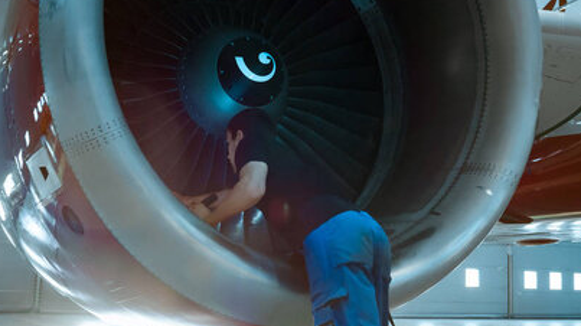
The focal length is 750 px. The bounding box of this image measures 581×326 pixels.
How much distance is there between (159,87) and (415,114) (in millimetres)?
808

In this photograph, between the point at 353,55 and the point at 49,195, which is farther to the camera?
the point at 353,55

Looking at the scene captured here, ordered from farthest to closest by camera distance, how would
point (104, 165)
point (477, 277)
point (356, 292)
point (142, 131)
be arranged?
point (477, 277) → point (142, 131) → point (356, 292) → point (104, 165)

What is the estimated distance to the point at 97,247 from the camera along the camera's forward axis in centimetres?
156

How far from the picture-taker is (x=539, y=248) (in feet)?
69.7

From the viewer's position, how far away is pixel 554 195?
14.1 feet

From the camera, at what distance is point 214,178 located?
234cm

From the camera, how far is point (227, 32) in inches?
90.4

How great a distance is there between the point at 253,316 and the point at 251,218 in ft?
1.76

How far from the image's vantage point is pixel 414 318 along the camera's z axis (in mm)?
17893

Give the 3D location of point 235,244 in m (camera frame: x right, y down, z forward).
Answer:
(-0.12, 0.18, 1.64)

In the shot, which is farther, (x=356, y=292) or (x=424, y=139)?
(x=424, y=139)

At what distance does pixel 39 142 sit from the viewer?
161cm

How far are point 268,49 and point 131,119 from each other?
465mm

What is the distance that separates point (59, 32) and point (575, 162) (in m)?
3.01

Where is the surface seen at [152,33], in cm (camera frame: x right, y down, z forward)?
(-41, -38, 227)

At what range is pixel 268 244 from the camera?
2101mm

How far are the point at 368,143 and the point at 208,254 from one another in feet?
3.42

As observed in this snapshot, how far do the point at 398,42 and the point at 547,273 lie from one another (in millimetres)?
20641

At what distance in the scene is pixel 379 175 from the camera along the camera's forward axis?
2423 mm

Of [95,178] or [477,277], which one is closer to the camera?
[95,178]

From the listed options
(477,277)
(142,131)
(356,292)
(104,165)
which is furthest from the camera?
(477,277)

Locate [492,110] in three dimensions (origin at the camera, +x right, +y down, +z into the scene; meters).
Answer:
(0.58, -0.15, 2.12)
